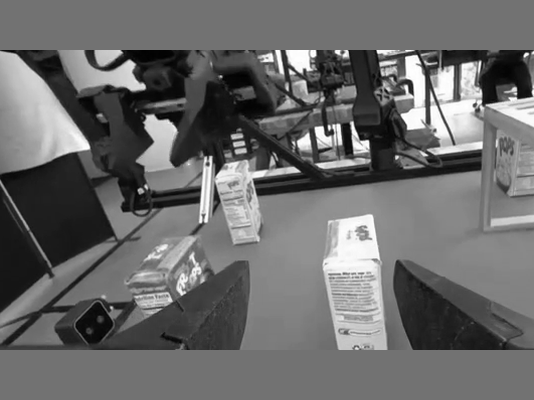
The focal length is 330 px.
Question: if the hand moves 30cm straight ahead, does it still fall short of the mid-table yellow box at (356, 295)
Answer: no

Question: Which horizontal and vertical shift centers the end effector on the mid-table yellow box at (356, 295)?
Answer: right by 3.2cm and down by 8.3cm

